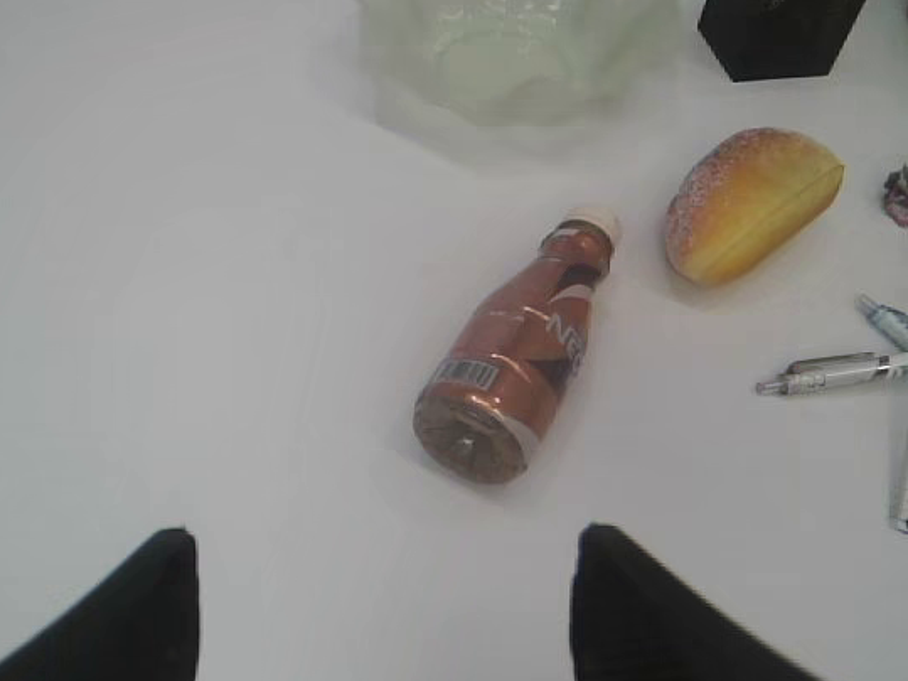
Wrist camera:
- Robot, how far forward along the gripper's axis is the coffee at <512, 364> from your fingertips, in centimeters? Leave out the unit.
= 24
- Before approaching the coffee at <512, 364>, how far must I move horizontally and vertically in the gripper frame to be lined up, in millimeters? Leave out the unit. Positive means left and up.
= (-59, -56)
